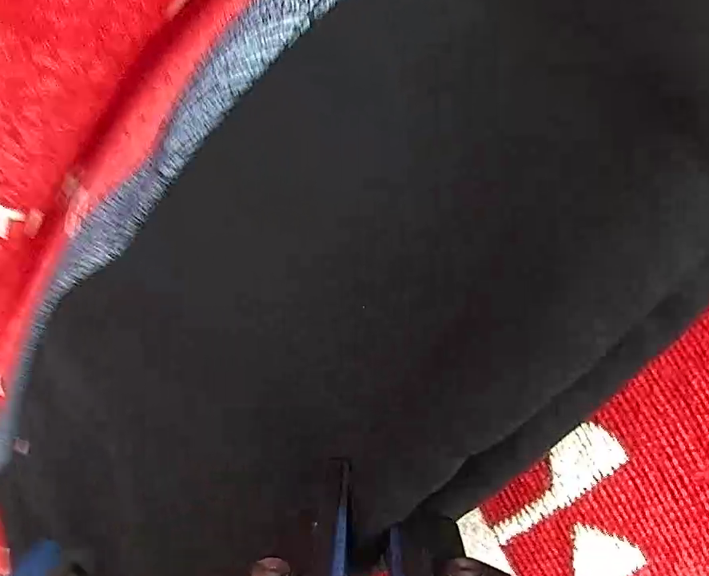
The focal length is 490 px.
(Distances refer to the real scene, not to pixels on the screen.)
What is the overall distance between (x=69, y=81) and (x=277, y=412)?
215 millimetres

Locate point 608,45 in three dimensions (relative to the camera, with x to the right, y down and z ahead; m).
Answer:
(0.072, -0.073, 0.117)

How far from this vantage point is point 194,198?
0.630 ft

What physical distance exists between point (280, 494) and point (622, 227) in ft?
0.422

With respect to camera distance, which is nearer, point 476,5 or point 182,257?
point 476,5

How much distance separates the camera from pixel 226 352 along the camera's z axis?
0.571 feet

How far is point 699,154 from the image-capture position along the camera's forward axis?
10.1 centimetres

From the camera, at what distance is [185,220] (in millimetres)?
193

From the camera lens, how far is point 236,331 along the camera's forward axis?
0.563ft

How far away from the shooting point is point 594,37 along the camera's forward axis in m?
0.119

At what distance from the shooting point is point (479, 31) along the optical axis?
0.137 metres

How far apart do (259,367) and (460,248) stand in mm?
79

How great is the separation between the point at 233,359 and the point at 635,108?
0.153 metres

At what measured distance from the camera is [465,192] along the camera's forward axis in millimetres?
132

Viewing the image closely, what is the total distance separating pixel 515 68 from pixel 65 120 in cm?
24.3

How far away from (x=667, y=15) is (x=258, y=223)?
6.07 inches

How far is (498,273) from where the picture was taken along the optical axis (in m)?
0.123

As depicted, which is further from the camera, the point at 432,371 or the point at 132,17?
the point at 132,17

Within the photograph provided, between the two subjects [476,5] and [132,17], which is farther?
[132,17]

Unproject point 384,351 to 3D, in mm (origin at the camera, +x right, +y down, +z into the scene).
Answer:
(9, 18, 139)

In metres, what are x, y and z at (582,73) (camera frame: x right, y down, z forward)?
(0.063, -0.063, 0.120)
